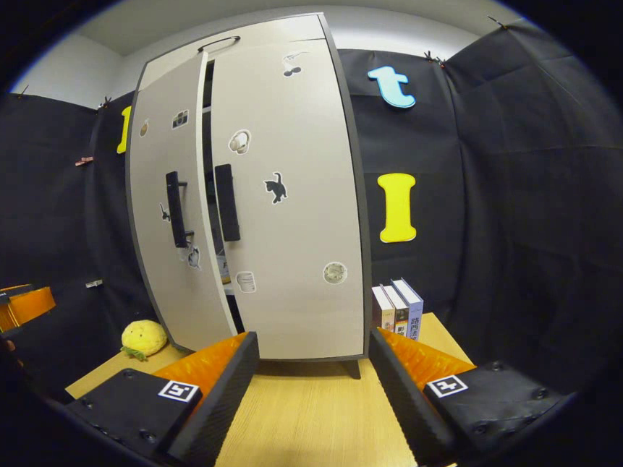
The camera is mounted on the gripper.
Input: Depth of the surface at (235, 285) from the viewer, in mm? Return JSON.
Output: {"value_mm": 399}
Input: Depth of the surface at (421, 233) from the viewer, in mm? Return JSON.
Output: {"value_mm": 869}
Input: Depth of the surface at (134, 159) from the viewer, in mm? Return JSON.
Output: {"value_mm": 387}
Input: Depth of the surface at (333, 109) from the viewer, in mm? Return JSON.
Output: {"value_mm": 353}
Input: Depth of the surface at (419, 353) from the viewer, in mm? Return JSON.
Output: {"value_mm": 97}
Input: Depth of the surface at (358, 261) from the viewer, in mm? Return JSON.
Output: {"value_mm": 402}
